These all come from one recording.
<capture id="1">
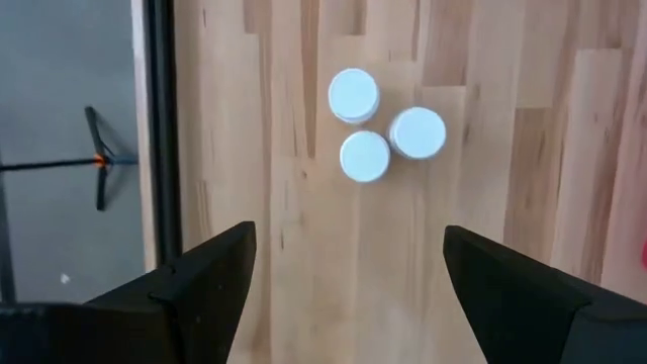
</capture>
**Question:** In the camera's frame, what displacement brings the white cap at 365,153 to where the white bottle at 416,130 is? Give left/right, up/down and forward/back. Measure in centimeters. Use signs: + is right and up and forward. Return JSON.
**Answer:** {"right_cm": 4, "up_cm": 2, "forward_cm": -1}

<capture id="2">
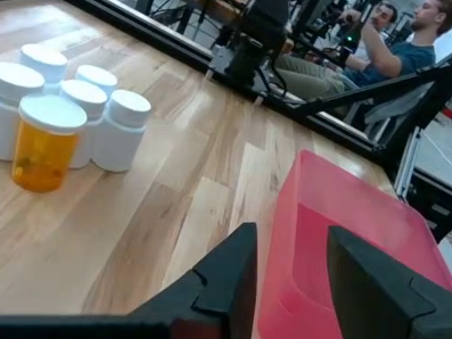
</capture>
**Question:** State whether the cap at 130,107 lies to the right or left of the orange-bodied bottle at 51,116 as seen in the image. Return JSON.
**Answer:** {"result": "right"}

